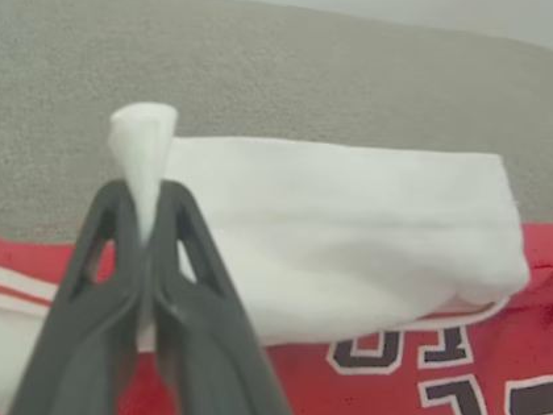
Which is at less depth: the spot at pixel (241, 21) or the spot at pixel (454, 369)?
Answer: Pretty sure it's the spot at pixel (454, 369).
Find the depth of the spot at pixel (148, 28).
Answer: I'd estimate 345mm.
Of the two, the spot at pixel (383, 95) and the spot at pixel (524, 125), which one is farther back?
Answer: I'd go with the spot at pixel (524, 125).
